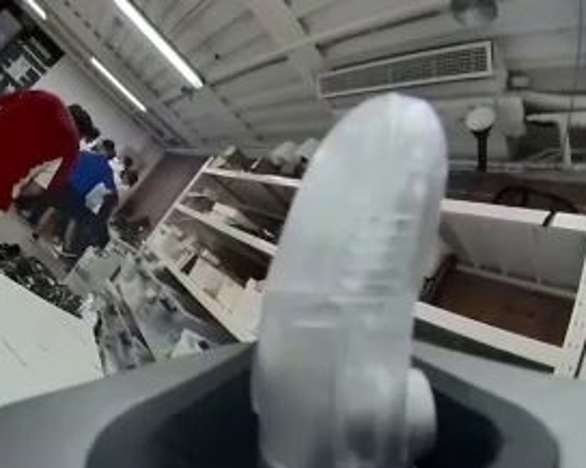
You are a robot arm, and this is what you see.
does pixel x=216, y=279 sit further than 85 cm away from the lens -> Yes
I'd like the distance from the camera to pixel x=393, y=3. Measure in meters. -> About 1.558 m
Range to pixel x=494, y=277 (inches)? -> About 59.1 in
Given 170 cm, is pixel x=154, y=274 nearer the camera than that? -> No
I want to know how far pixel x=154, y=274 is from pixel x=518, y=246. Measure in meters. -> About 2.160 m
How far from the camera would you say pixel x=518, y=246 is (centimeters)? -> About 114.8 cm
